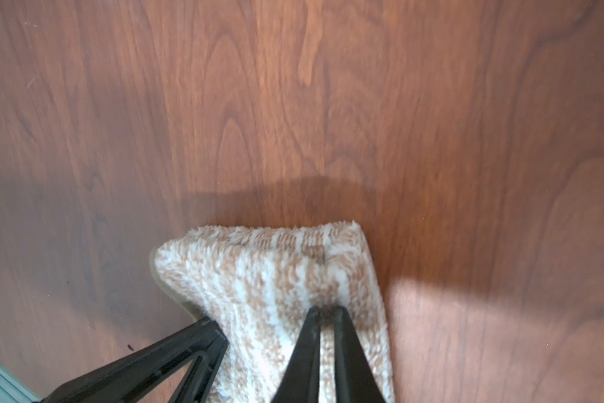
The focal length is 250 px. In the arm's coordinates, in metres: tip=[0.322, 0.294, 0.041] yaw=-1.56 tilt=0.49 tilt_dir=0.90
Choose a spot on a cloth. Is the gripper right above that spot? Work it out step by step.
Cloth: pixel (252, 277)
Spot straight below the gripper: (356, 286)
Gap right in the image ≈ -0.041 m
Gap up in the image ≈ 0.008 m
Image right, in the arm's axes = (cos(yaw), sin(yaw)) = (cos(-1.56), sin(-1.56)) = (0.011, -1.000)
Image up, in the arm's axes = (-sin(yaw), cos(yaw)) = (1.000, 0.011)
Move = gap right × image right + gap up × image up = -0.041 × (0.011, -1.000) + 0.008 × (1.000, 0.011) = (0.008, 0.041) m
Goal = tip + move = (0.322, 0.294) + (0.008, 0.041) = (0.330, 0.335) m
Distance to move = √(0.008² + 0.041²) = 0.042 m
Lined up (within 0.02 m)? 0.042 ≥ 0.02, so no
